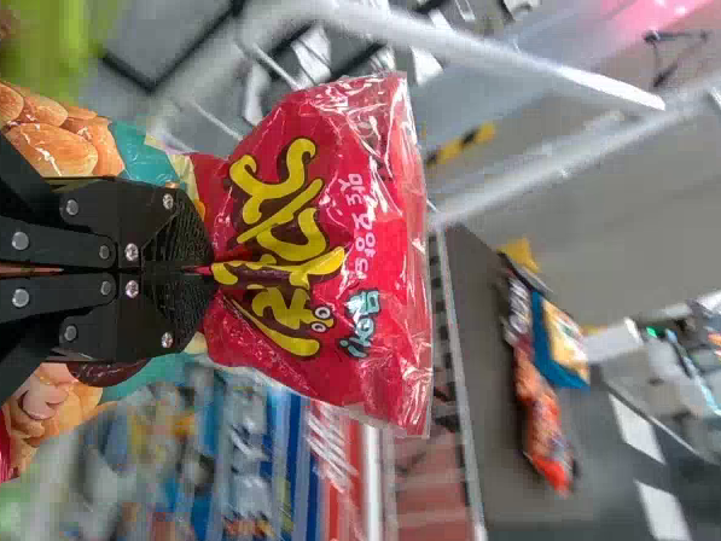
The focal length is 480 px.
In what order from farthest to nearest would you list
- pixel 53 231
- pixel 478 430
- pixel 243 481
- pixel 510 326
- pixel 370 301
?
1. pixel 510 326
2. pixel 478 430
3. pixel 243 481
4. pixel 370 301
5. pixel 53 231

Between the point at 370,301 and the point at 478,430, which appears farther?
the point at 478,430

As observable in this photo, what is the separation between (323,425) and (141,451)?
0.151 metres

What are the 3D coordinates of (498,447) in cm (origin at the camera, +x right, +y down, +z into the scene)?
(29.3, 37.8, 100.4)

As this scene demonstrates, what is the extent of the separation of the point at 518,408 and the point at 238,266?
1.121 m

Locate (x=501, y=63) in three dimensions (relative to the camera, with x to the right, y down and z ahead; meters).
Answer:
(0.100, -0.147, 0.331)

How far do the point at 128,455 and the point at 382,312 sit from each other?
33.0 centimetres

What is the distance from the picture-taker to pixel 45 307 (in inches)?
4.37

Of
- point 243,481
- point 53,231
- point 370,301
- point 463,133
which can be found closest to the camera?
point 53,231

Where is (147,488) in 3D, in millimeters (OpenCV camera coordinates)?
(-171, 176, 387)

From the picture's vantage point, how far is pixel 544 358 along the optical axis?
4.260ft

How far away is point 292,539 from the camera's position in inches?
14.48

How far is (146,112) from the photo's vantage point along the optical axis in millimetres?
367

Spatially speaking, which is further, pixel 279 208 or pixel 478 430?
pixel 478 430

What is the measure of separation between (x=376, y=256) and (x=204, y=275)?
0.208 feet

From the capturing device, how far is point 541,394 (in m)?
1.189

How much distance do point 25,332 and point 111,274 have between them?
0.087ft

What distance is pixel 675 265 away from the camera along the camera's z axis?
162.9cm

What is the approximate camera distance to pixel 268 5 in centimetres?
29.9

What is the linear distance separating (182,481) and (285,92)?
2.131 m

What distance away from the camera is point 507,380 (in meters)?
1.175

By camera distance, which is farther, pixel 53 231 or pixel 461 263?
pixel 461 263

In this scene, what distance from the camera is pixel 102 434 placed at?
42.2cm
